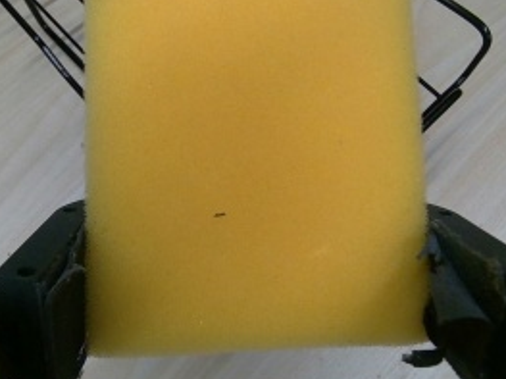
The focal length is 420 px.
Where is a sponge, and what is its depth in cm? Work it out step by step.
Position in the image: (256, 208)
Opposite edges: (87, 164), (422, 164)
Size in the image = 422 - 87 = 335 px
Physical size ≈ 6.6 cm
Distance from the camera = focal length × physical size / size in the image = 420 × 6.6 / 335 = 8.3 cm
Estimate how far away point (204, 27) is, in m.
0.082
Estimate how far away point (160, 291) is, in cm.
7.8
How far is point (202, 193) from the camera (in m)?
0.079
